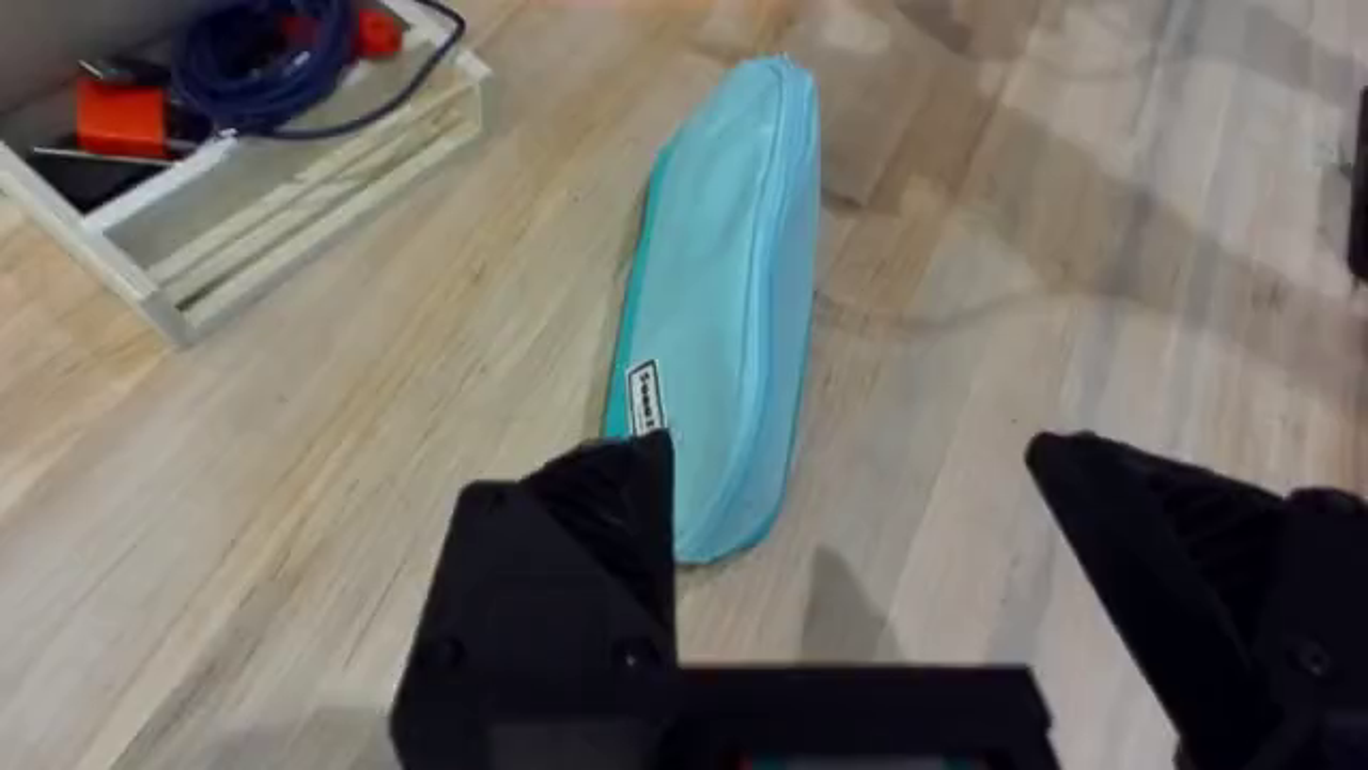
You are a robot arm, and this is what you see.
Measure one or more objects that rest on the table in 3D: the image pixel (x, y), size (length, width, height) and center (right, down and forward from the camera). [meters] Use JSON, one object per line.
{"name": "light blue pencil case", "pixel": [712, 345], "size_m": [0.213, 0.077, 0.099], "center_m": [0.016, -0.036, 0.330]}

